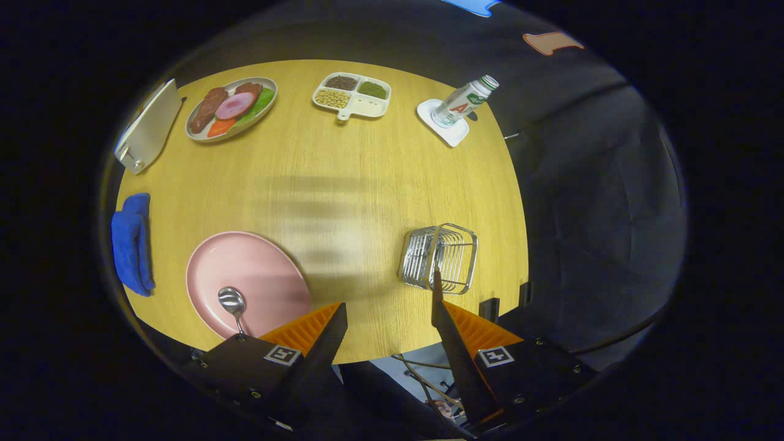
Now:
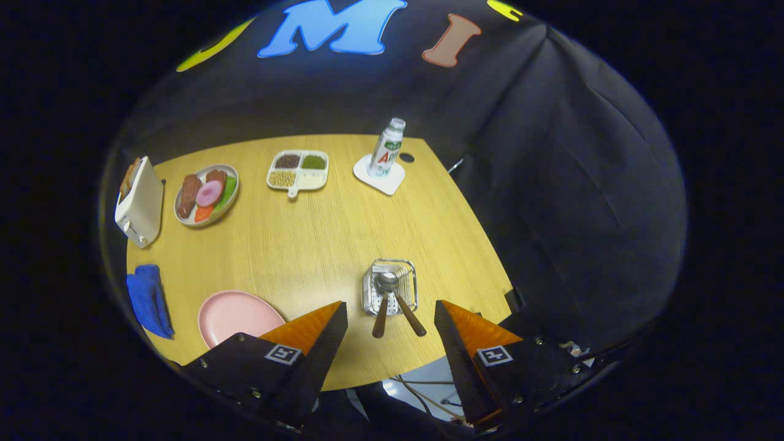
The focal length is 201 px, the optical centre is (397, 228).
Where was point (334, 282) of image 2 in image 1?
[372, 233]
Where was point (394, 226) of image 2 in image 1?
[448, 182]
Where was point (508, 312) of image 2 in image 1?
[516, 304]
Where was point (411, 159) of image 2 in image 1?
[475, 118]
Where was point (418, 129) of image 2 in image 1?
hidden
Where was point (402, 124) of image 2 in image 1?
[494, 82]
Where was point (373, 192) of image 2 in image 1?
[435, 138]
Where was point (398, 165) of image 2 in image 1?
[463, 120]
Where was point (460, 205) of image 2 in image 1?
[510, 180]
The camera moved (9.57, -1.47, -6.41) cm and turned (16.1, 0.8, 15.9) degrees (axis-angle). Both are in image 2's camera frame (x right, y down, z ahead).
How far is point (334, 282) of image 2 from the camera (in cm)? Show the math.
In image 1: (372, 233)
Lens distortion: too large to triangulate
Depth: about 37.1 cm
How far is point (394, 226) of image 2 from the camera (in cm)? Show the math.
In image 1: (448, 182)
Lens distortion: too large to triangulate
Depth: about 50.3 cm
